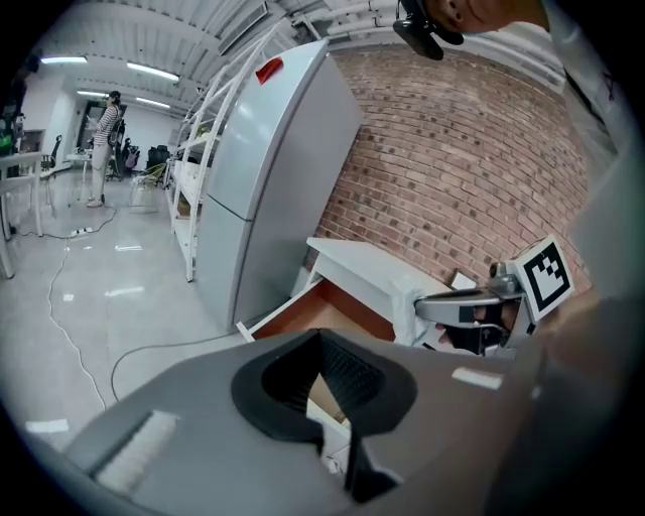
- depth of the surface at <271, 151> (centimeters): 45.8
- the drawer near <320, 312> depth from viewpoint (centimeters): 50.0
- range the drawer near <320, 312> to the grey fridge near <274, 170> (centimeters): 54.8
- depth to the surface at <242, 165> (centimeters): 51.1
- the surface at <242, 165> to the surface at <424, 154> straight line (centimeters): 93.4
- camera range to the grey fridge near <274, 170> (centimeters): 51.9
